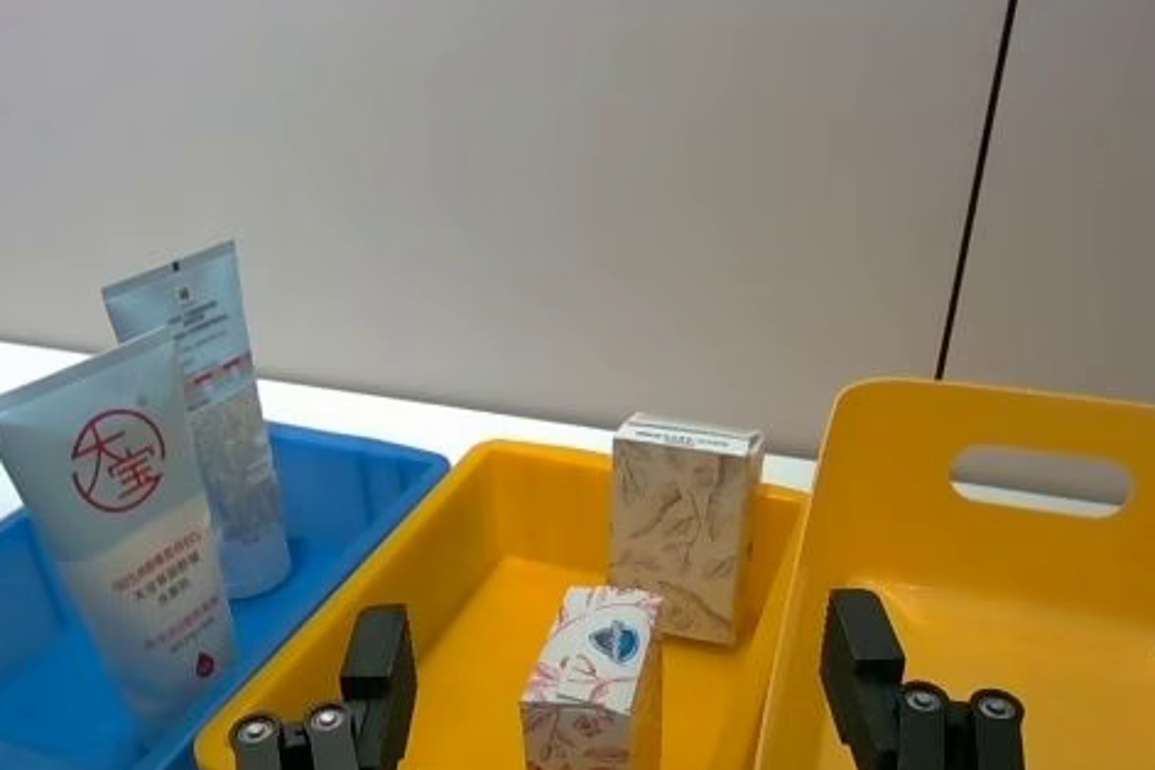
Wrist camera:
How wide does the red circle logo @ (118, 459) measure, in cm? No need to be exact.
The real-world width of the red circle logo @ (118, 459) is close to 3 cm.

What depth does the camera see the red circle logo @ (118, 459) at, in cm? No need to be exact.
From the lens, the red circle logo @ (118, 459) is about 33 cm away.

